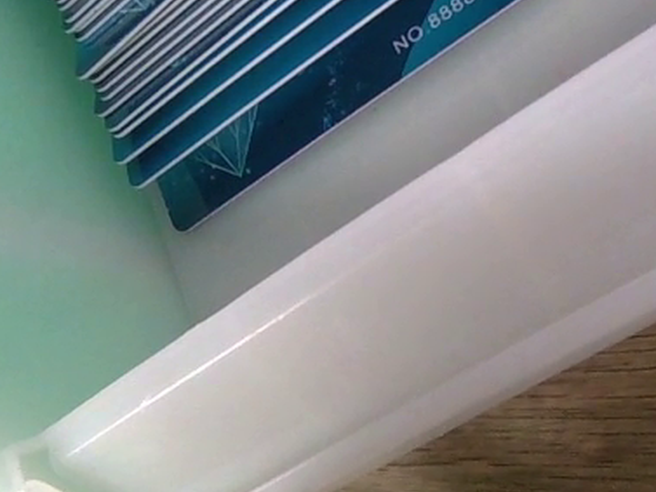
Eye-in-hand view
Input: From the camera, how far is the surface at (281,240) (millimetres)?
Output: 124 mm.
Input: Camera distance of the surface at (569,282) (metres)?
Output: 0.064 m, roughly.
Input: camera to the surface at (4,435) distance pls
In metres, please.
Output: About 0.081 m from the camera.
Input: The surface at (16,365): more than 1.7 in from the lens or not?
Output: Yes
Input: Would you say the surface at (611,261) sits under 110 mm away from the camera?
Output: Yes
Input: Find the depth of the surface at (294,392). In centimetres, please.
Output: I'd say 7.1 cm.
